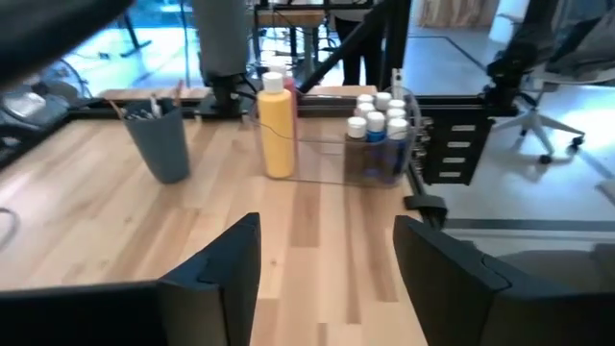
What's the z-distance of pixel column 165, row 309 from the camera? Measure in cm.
It's about 3.9cm away.
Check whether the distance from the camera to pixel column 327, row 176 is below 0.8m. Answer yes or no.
Yes.
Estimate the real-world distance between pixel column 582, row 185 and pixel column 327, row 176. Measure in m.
It's about 2.056m.
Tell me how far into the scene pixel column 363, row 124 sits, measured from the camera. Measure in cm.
Close to 45.6cm.
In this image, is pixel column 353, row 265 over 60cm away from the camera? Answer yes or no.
No.
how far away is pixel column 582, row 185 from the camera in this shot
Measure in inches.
Looks like 71.9in.
